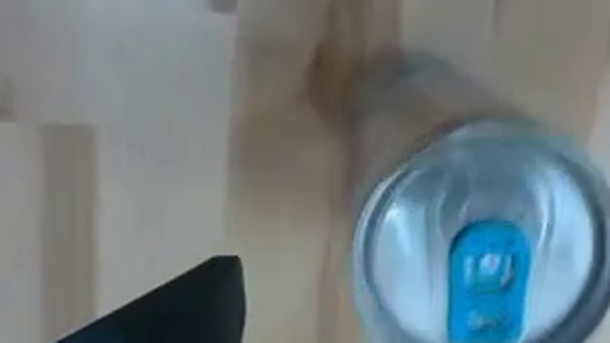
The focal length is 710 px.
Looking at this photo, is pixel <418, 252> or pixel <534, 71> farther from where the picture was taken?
pixel <534, 71>
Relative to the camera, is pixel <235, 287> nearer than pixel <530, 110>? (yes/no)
yes
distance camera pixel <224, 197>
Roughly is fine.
268mm
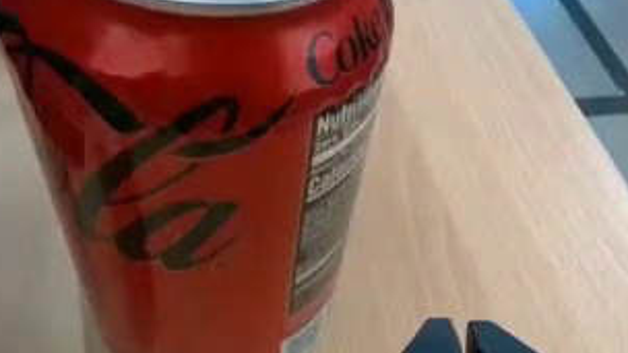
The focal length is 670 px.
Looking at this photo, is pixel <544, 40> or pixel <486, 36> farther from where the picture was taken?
pixel <544, 40>
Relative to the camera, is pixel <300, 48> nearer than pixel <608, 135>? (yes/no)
yes
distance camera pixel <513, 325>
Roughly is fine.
204mm
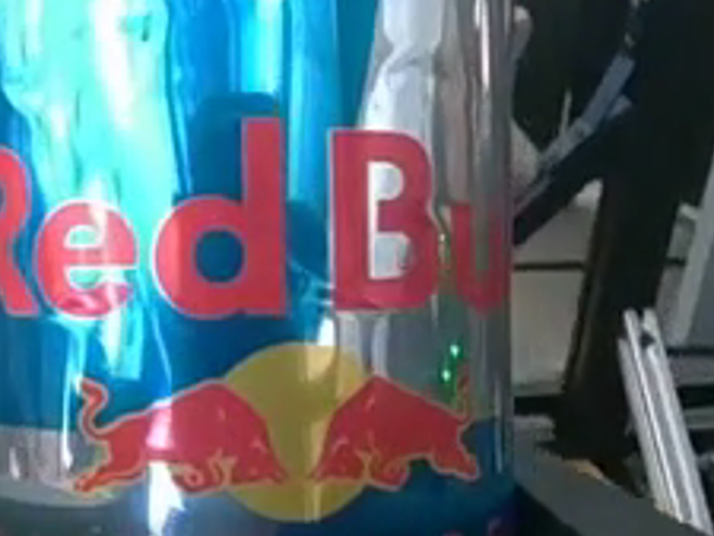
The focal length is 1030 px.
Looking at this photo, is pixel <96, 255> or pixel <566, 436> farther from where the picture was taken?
pixel <566, 436>
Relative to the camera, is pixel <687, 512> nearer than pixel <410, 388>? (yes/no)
no
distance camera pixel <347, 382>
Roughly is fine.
76mm
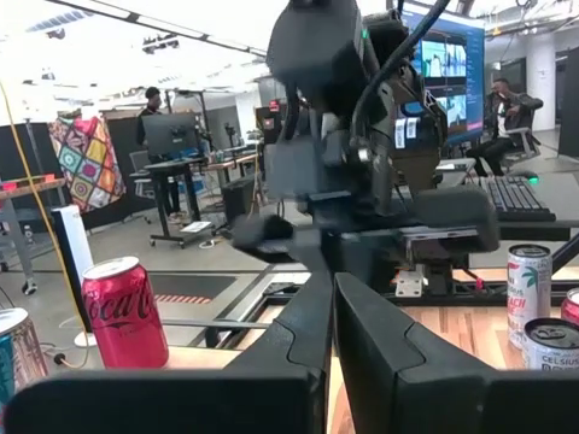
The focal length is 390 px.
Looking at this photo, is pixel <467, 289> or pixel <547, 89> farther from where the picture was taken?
pixel <547, 89>
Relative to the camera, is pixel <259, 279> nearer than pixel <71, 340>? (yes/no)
no
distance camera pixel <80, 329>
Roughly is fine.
2753mm
